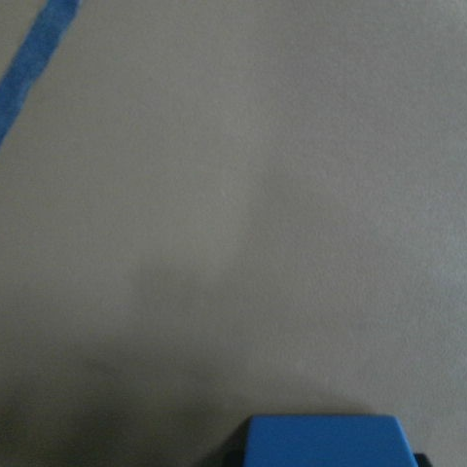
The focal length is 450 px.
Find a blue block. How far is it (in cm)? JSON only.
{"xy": [281, 440], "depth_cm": 13.9}
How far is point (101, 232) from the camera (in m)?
0.148
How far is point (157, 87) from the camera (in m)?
0.141
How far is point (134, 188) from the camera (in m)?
0.146
